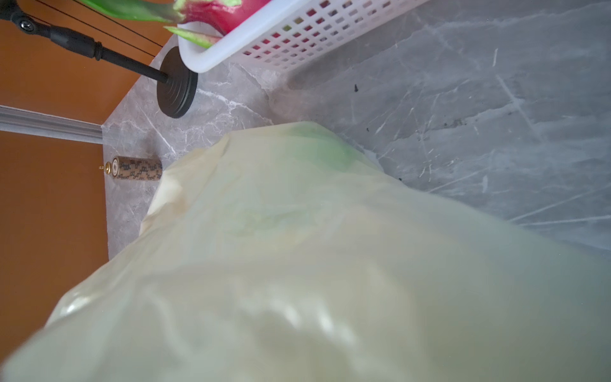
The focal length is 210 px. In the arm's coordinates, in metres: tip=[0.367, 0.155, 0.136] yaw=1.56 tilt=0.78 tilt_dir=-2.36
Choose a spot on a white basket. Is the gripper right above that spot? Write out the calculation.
White basket: pixel (296, 29)
Going straight down, the gripper lands at: (373, 249)
Offset right in the image ≈ -0.035 m
Offset up in the image ≈ 0.165 m
Image right, in the arm's axes = (cos(yaw), sin(yaw)) = (cos(1.56), sin(1.56)) = (0.011, 1.000)
Image up, in the arm's axes = (-sin(yaw), cos(yaw)) = (-1.000, 0.011)
Move = offset right × image right + offset up × image up = -0.035 × (0.011, 1.000) + 0.165 × (-1.000, 0.011) = (-0.165, -0.033) m
Goal = tip + move = (0.367, 0.155) + (-0.165, -0.033) = (0.202, 0.122) m
Distance to move = √((-0.165)² + (-0.033)²) = 0.168 m
Lined up (within 0.02 m)? 0.168 ≥ 0.02, so no
